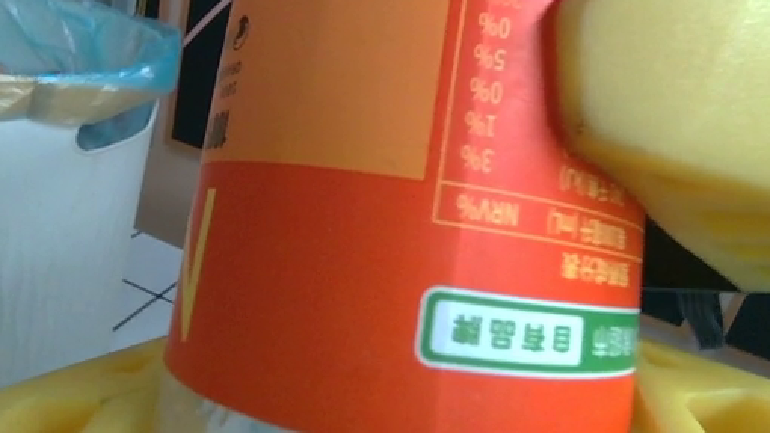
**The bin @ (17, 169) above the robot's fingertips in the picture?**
Yep.

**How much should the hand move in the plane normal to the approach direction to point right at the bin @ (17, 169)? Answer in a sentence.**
In the end effector's frame, pointing the fingers straight at the bin @ (17, 169) calls for a shift of 220 millimetres left and 102 millimetres down.

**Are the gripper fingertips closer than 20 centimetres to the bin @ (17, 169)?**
nope

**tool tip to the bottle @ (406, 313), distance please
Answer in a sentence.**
Measured from the fingertips, the bottle @ (406, 313) is 43 millimetres away.

